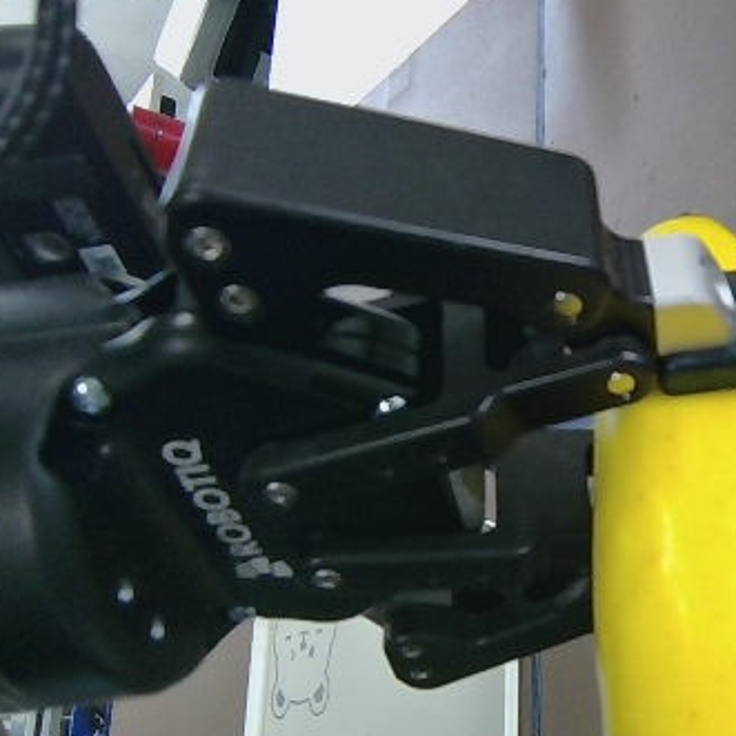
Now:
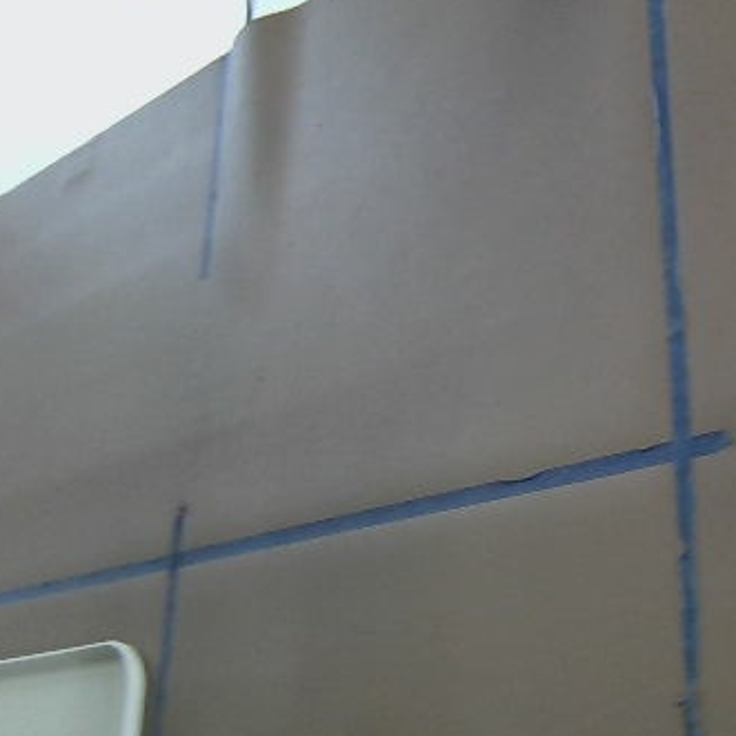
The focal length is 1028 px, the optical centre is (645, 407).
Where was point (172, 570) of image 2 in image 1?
hidden
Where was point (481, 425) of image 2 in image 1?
out of view
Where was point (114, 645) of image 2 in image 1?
hidden
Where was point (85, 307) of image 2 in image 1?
hidden
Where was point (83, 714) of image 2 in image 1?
hidden
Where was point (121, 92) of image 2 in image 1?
[420, 30]
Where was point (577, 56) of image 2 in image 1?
out of view
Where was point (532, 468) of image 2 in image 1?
out of view
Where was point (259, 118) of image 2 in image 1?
out of view
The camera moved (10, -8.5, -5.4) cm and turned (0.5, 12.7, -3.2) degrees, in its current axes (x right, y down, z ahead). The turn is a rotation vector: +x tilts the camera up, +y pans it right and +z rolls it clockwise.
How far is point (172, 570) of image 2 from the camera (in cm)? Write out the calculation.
Match in image 1: hidden, so can't triangulate
Estimated depth: about 68.5 cm
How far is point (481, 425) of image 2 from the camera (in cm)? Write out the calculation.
Match in image 1: out of view, so can't triangulate
Estimated depth: about 55.3 cm
